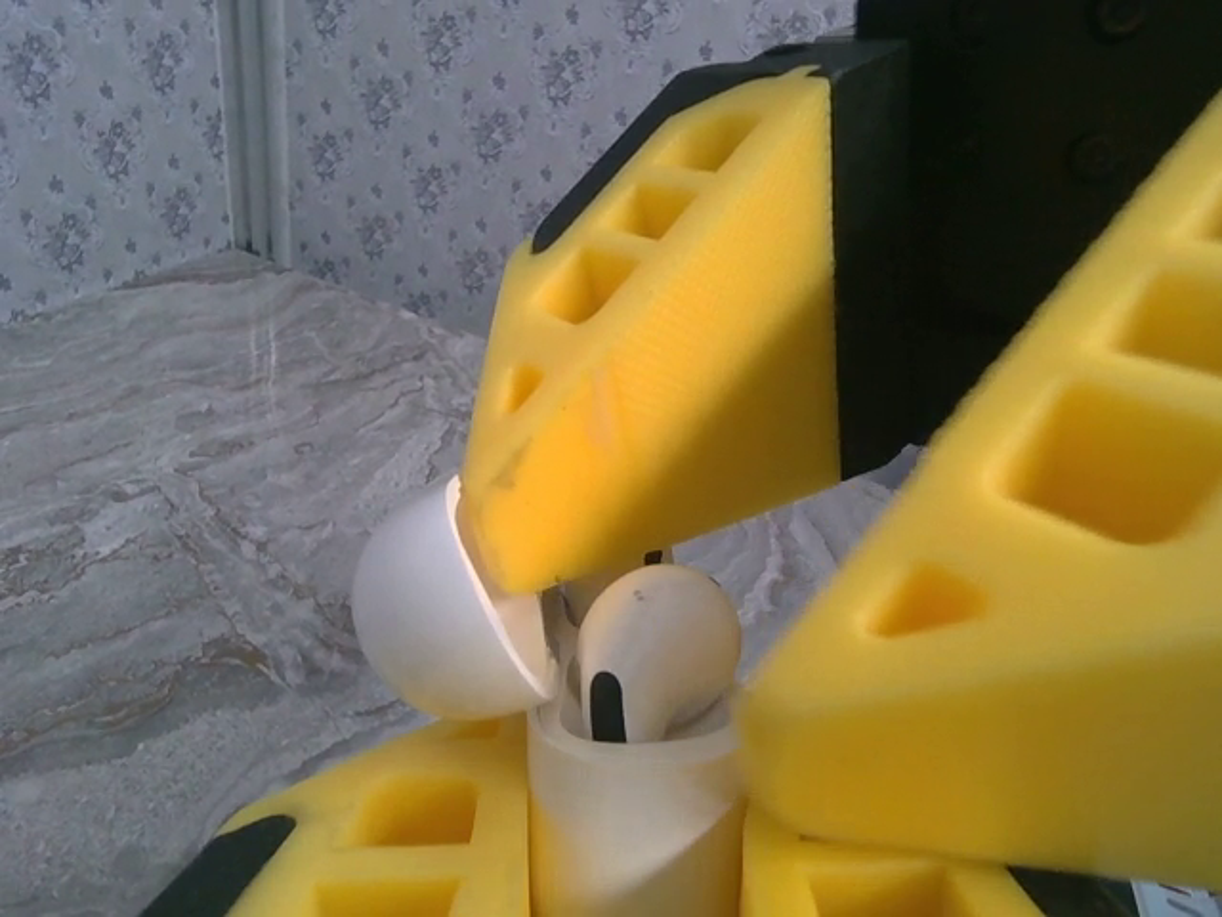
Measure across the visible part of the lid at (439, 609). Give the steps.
Physical size ≈ 2.0 cm
Edge pixels: (382, 526), (511, 713)
Apparent size = √((511 - 382)² + (713 - 526)²) = 227 px
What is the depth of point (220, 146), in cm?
72.4
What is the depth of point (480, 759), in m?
0.071
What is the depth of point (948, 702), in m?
0.042
